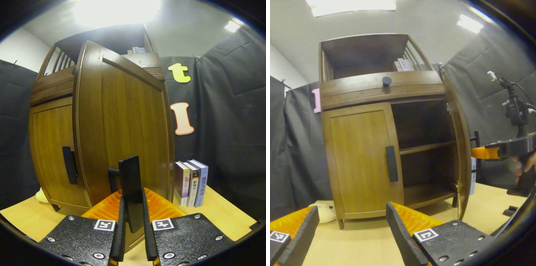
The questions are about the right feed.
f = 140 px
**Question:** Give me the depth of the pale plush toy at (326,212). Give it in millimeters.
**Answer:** That's 549 millimeters.

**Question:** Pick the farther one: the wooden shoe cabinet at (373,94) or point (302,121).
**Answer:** I'd go with point (302,121).

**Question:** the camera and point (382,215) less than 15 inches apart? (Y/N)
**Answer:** N

